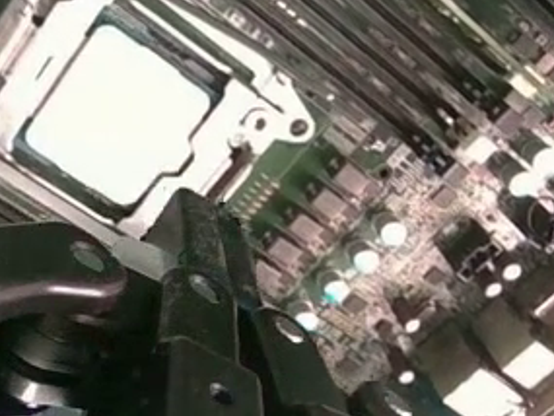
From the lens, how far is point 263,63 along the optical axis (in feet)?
0.756

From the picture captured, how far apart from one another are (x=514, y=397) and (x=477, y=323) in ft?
0.093

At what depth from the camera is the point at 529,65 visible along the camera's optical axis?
24.6 centimetres

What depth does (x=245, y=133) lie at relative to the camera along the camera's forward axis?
235mm

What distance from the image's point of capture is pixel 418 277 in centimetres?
27.4

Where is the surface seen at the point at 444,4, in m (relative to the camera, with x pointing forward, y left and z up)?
(0.232, -0.046, 0.056)

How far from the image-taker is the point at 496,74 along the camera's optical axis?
9.37 inches

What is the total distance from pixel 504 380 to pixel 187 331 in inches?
7.25

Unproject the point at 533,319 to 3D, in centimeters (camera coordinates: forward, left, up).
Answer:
(26.9, -8.3, -3.8)

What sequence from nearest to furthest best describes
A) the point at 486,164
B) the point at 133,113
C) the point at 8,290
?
the point at 8,290
the point at 133,113
the point at 486,164

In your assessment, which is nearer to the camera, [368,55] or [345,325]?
[368,55]

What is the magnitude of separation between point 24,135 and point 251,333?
0.129 meters

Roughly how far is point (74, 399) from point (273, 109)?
141 mm

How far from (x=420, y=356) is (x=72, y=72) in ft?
0.518

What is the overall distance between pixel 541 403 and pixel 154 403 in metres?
0.208

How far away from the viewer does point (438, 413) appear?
0.949 feet

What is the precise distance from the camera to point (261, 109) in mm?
231

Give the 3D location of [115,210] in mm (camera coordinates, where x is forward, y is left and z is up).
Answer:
(238, 51, -1)

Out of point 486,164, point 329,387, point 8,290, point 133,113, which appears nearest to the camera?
point 8,290

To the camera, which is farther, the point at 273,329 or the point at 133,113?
the point at 133,113

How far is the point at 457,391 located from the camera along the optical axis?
261 mm

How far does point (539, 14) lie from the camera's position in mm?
235
